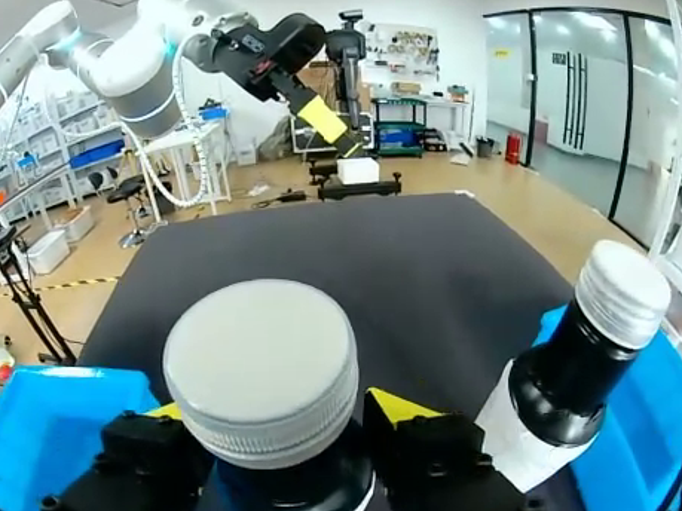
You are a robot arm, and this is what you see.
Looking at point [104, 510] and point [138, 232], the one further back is point [138, 232].
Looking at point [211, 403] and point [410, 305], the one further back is point [410, 305].
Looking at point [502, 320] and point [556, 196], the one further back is point [556, 196].
